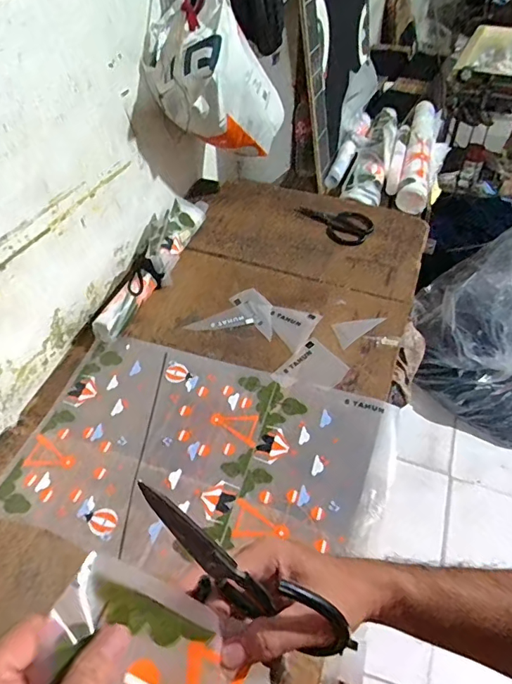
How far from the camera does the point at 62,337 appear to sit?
906 millimetres

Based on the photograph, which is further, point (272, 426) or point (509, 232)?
point (509, 232)

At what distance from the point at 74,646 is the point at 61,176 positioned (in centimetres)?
71.4

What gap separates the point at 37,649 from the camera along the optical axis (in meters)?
0.28

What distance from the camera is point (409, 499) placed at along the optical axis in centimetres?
156.9

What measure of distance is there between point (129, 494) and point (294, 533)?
10.29 inches

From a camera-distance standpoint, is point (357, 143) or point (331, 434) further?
point (357, 143)

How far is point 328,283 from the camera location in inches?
39.74

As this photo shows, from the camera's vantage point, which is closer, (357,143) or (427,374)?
(357,143)

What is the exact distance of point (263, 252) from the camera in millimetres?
1062

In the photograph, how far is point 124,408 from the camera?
2.786 feet

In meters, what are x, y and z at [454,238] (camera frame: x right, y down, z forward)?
(0.761, -0.395, 1.804)

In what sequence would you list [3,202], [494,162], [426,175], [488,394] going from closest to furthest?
1. [3,202]
2. [426,175]
3. [488,394]
4. [494,162]

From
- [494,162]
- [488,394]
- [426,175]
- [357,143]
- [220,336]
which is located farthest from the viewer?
[494,162]

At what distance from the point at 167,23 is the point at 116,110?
0.21 metres

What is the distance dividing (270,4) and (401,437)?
53.06 inches

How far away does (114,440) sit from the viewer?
0.81 metres

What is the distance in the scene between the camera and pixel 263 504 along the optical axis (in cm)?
73.7

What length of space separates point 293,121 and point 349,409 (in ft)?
2.94

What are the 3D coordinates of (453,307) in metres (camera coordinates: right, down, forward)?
(0.684, -0.118, 1.633)

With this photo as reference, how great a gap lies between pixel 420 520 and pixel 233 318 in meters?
1.03

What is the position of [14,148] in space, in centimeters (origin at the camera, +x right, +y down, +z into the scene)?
(-35.4, -28.3, 68.2)

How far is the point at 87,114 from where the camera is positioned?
2.640ft
